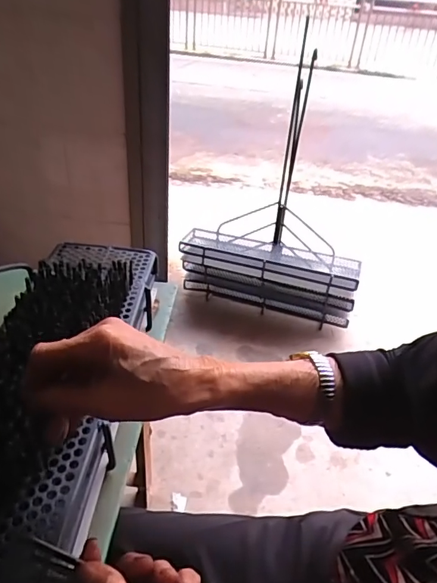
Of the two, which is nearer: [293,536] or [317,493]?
[293,536]

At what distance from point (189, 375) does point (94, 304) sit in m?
0.224

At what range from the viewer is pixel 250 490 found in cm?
112.2

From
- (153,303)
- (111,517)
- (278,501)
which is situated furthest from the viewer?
(278,501)

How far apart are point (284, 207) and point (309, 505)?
92.2 cm

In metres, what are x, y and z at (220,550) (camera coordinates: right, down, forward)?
(0.002, 0.270, 0.473)

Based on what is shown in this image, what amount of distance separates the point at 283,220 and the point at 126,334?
1.306 meters

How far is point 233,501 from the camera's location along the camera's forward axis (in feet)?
3.585

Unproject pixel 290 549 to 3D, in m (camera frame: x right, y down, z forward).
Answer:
(0.073, 0.263, 0.463)

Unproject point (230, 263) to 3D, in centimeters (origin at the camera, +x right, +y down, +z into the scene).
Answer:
(4.3, -9.9, 159.2)

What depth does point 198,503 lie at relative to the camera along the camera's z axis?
110.0 centimetres

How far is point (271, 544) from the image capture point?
0.473 m

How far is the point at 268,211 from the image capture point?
160.5 cm

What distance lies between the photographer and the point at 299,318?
1651 mm

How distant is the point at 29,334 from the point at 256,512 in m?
0.844

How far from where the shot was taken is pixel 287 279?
1543 mm

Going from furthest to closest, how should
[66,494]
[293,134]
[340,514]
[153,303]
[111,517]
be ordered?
1. [293,134]
2. [153,303]
3. [340,514]
4. [111,517]
5. [66,494]

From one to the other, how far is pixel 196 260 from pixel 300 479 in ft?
2.681

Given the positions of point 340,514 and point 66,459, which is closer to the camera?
point 66,459

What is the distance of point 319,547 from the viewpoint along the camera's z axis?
45.6 centimetres

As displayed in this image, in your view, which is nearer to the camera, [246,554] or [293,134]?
[246,554]

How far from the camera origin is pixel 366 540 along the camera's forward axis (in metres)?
0.418

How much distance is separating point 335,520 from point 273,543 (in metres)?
0.071
